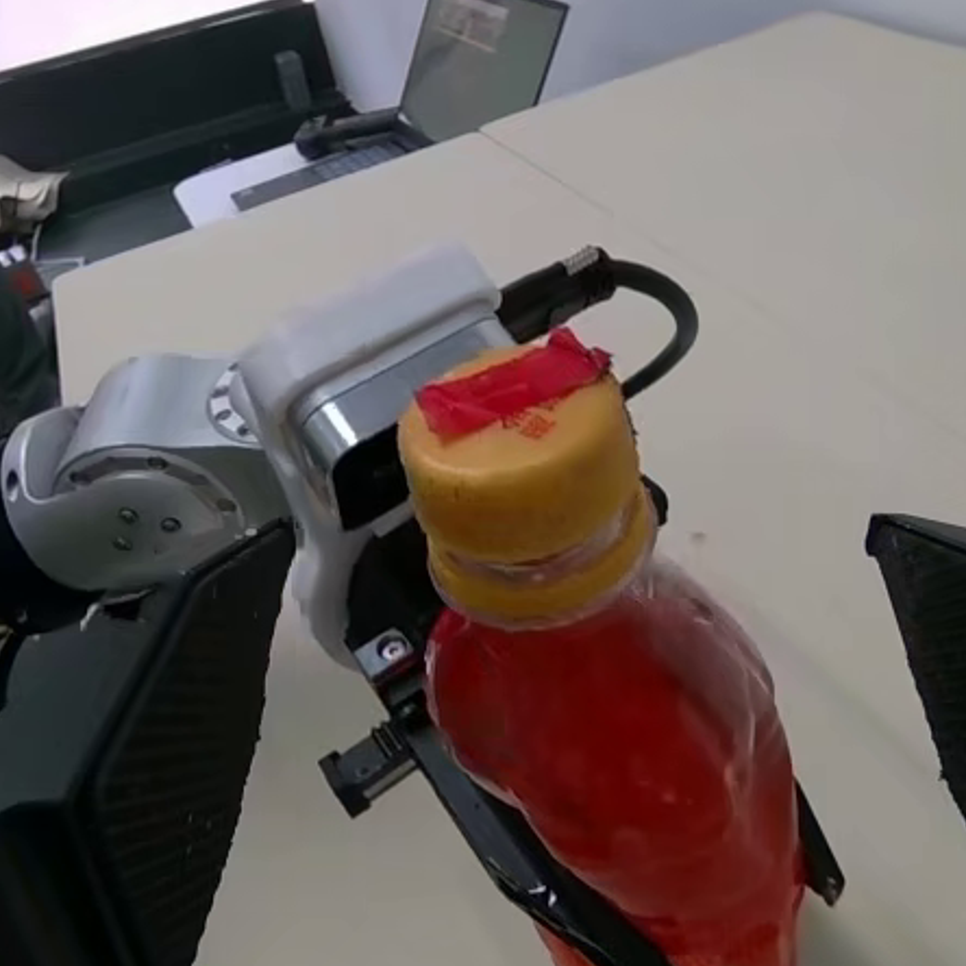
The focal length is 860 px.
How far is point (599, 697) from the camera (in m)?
0.112
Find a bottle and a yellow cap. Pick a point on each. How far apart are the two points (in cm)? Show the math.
Bottle: at (599, 692), depth: about 11.2 cm
Yellow cap: at (521, 490), depth: about 8.9 cm
Difference in the image plane: about 2.9 cm
Depth difference = 11.2 - 8.9 = 2.3 cm
Distance = sqrt(difference in the image plane^2 + depth difference^2) = sqrt(2.9^2 + 2.3^2) = 3.7 cm
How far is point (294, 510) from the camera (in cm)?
17.3
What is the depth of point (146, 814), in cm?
6.5
